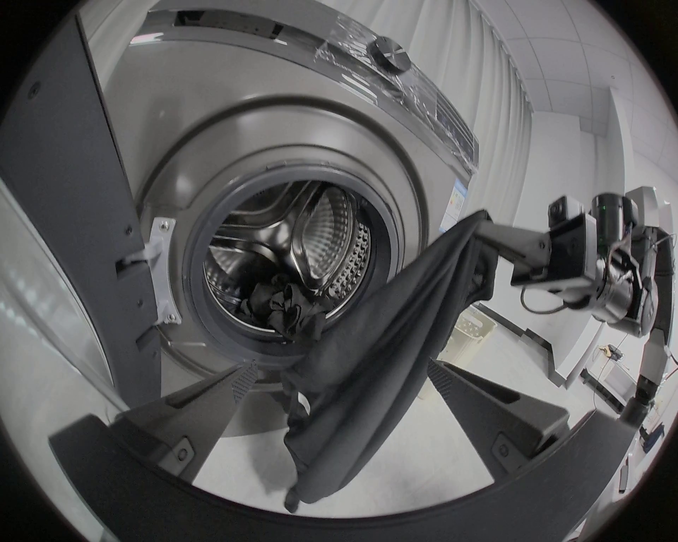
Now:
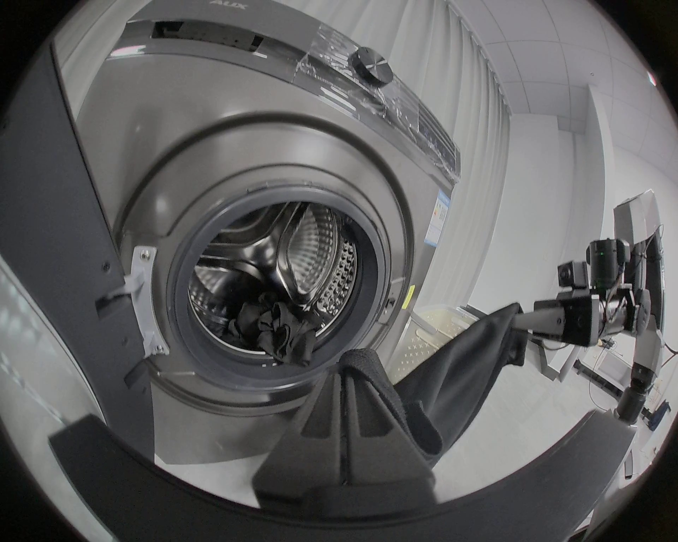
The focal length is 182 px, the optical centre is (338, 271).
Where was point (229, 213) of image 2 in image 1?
[248, 188]
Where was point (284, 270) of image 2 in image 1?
[298, 254]
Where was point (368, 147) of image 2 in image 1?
[385, 132]
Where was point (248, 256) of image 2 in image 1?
[263, 239]
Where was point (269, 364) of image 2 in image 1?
[279, 342]
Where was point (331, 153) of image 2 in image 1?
[349, 136]
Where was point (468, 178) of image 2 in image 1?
[488, 173]
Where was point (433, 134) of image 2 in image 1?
[451, 123]
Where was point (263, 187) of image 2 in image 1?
[282, 165]
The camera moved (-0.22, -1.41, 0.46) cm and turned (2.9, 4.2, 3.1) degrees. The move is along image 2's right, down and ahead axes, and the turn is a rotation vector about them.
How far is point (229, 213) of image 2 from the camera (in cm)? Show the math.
Same point in image 1: (248, 188)
Lens distortion: too large to triangulate
Depth ~ 15.8 cm
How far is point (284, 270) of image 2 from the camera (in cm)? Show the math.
Same point in image 1: (298, 254)
Lens distortion: small
Corrected for the turn = (298, 254) rotated by (-2.9, -4.2, -3.1) degrees = (283, 266)
Shift in y = 266 - 270 = -4 px, too small to triangulate
Depth ~ 52.3 cm
